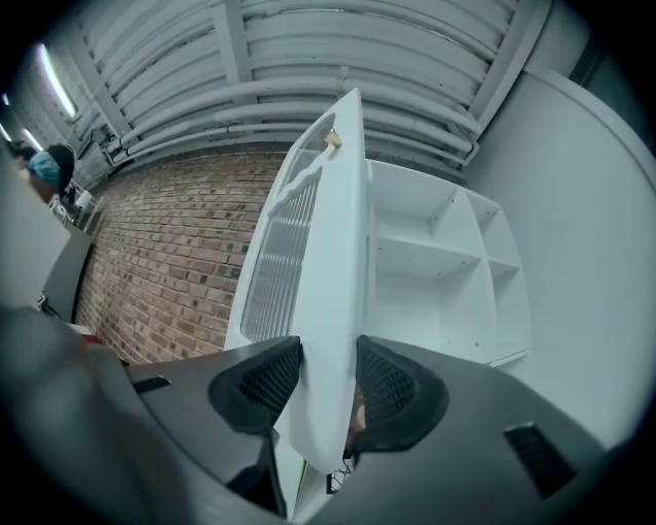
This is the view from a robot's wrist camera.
### How much farther away does the surface at <259, 169> sit than the surface at <464, 283>?
About 41.3 centimeters.

### Compute the depth of the surface at <382, 322> in camera coordinates.
About 53.0 centimeters.

### Tell me which of the surface at <429, 129> and the surface at <329, 176> sits nearer to the lens.
The surface at <329, 176>.

### If you measured from the camera, would the surface at <389, 247> or the surface at <211, 275> be closer?
The surface at <389, 247>.

### How far are the surface at <211, 275> and the surface at <429, 129> from each other?
About 149.7 centimeters.

### Distance between the surface at <259, 169> and the surface at <329, 176> please
About 96.5 centimeters.

